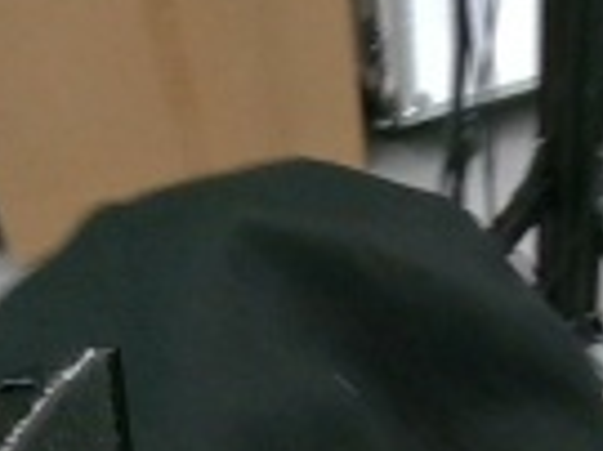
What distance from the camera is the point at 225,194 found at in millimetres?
235

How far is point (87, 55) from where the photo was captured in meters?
1.799

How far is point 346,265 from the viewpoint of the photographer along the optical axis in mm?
220

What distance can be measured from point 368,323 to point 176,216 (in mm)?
51

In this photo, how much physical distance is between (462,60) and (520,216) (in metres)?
0.321

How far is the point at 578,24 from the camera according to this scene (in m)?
1.253

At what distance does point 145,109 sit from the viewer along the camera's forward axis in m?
1.871

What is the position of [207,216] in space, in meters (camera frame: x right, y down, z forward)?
(-0.020, -0.001, 0.227)

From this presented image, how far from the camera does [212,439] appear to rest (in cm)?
19.5

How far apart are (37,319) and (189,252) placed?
0.043 metres

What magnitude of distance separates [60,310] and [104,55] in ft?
5.346

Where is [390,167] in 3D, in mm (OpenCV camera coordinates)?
(194, -120, 2086)

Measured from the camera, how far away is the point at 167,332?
0.681ft

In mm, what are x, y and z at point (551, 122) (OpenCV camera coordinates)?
(349, -142, 1342)

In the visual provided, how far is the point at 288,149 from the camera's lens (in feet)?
6.561

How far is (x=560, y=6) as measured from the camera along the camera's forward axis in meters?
1.259
